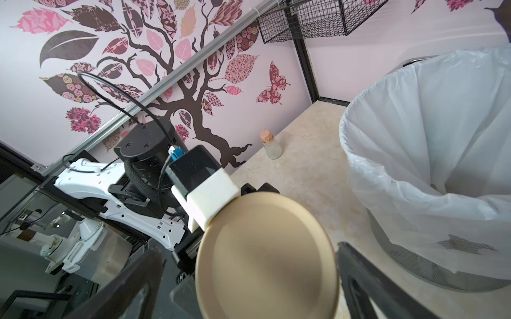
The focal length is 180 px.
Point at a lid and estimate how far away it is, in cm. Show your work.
Location: (267, 268)
Opposite edges: (197, 255), (334, 255)
Size in the image = 334 - 197 = 137 px
Physical size ≈ 7.6 cm
Distance from the camera = focal length · physical size / size in the image = 180 · 7.6 / 137 = 10.0 cm
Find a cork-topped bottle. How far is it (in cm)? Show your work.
Location: (272, 146)
Opposite edges: (263, 130), (277, 158)
Size in the image = √((277 - 263)² + (158 - 130)²) = 31 px
Physical size ≈ 12.4 cm
Distance from the camera = focal length · physical size / size in the image = 180 · 12.4 / 31 = 72.0 cm
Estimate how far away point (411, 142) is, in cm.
34.2
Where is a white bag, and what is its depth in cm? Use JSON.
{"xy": [424, 129], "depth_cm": 33.6}
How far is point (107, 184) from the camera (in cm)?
32.7
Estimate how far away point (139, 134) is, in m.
0.203
